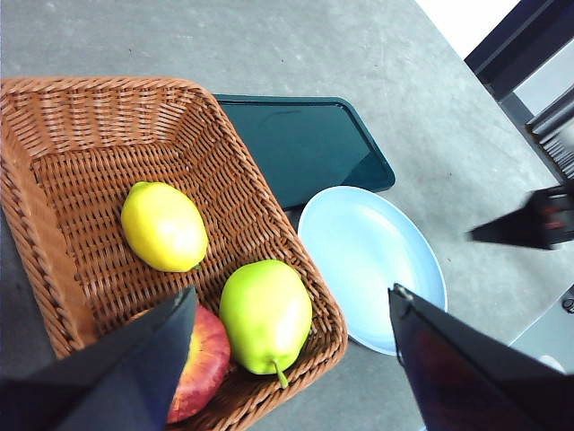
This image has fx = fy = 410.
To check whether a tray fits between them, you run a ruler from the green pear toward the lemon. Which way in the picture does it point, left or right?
Left.
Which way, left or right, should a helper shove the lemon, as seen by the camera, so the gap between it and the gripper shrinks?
Right.
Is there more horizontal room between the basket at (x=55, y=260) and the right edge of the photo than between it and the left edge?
Yes.
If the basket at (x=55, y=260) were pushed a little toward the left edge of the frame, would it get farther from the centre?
Yes.
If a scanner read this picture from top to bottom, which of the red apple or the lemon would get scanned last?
The red apple.
